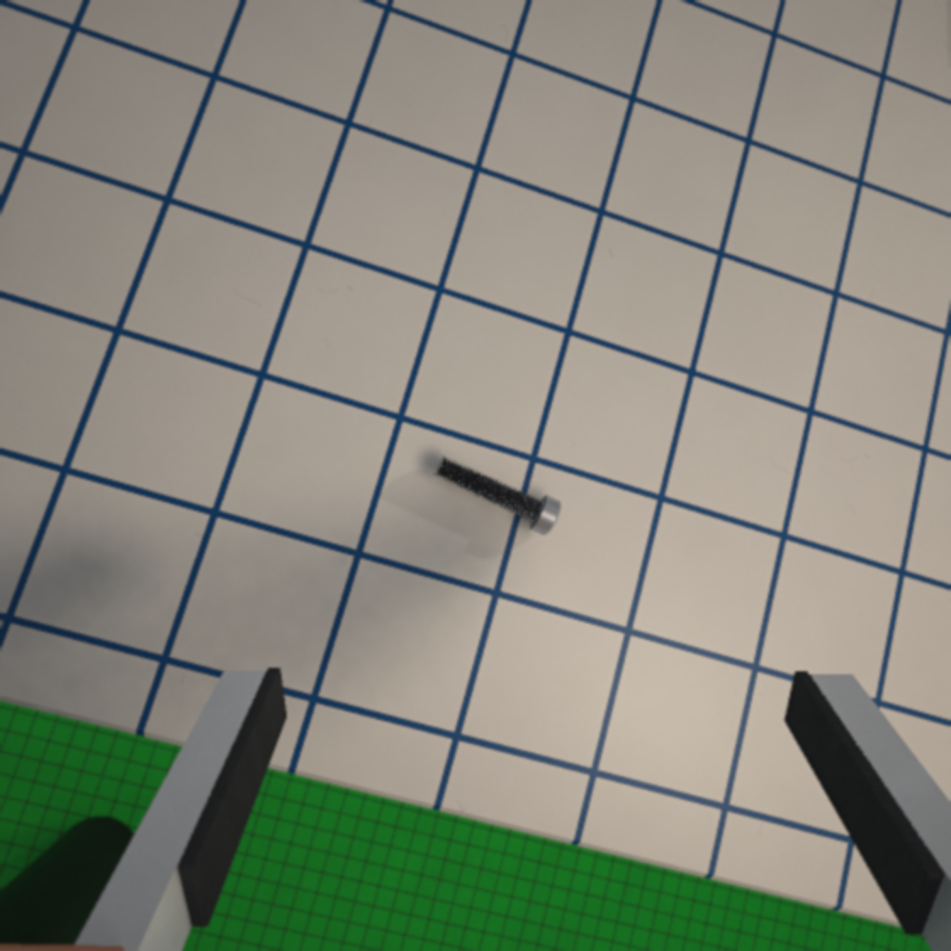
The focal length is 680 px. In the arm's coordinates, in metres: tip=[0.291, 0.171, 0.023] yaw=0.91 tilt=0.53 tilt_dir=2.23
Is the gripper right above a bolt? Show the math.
Bolt: pixel (503, 495)
Where the gripper would land: (472, 635)
Gap right in the image ≈ 0.008 m
Gap up in the image ≈ 0.045 m
Image right, in the arm's axes = (cos(yaw), sin(yaw)) = (cos(0.91), sin(0.91)) = (0.614, 0.790)
Image up, in the arm's axes = (-sin(yaw), cos(yaw)) = (-0.790, 0.614)
Move = gap right · image right + gap up · image up = 0.008 · (0.614, 0.790) + 0.045 · (-0.790, 0.614) = (-0.031, 0.034) m
Goal = tip + move = (0.291, 0.171) + (-0.031, 0.034) = (0.260, 0.205) m
Length of the move = √((-0.031)² + 0.034²) = 0.046 m
Lined up (within 0.02 m)? 0.046 ≥ 0.02, so no
